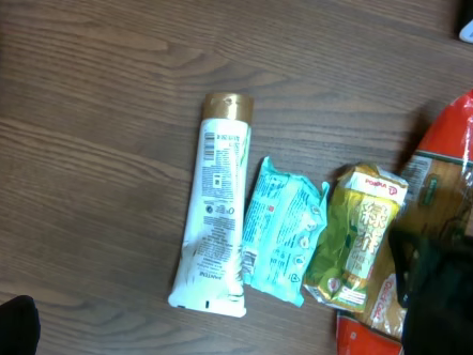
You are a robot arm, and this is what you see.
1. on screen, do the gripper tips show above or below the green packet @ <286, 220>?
below
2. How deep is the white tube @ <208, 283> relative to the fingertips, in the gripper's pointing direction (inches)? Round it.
7
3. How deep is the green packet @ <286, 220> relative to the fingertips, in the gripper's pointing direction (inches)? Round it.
9
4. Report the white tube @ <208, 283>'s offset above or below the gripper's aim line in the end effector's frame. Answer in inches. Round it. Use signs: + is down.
6
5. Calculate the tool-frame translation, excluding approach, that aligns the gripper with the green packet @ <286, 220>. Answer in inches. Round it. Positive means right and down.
(3, 4)
